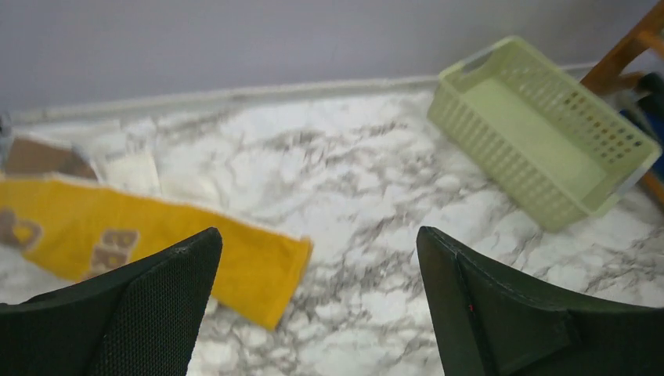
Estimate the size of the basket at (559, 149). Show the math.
Real size: about 29.6 cm
Opposite edges: (467, 59), (616, 202)
Size in pixels = sqrt((616 - 467)^2 + (202 - 59)^2) = 207 px
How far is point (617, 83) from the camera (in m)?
0.619
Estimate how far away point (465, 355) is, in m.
0.100
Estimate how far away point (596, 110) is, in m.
0.541
